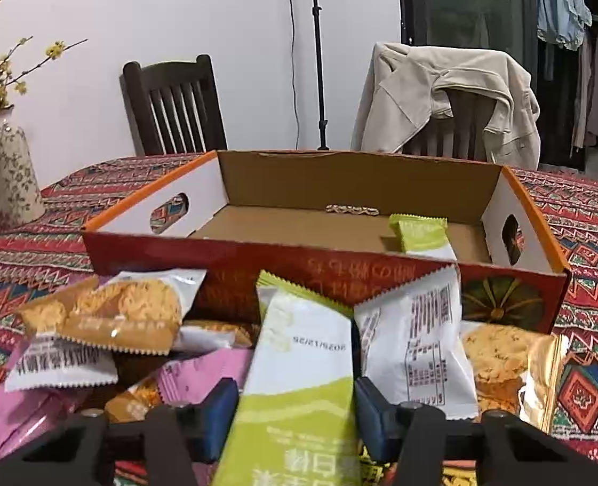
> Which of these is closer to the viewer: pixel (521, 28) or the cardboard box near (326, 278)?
cardboard box near (326, 278)
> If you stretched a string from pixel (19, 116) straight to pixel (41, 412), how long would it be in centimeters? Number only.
70.6
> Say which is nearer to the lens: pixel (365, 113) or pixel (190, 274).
pixel (190, 274)
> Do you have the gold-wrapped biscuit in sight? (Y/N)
Y
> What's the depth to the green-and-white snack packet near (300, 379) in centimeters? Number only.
13.0
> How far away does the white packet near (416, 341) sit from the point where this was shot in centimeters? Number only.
16.2
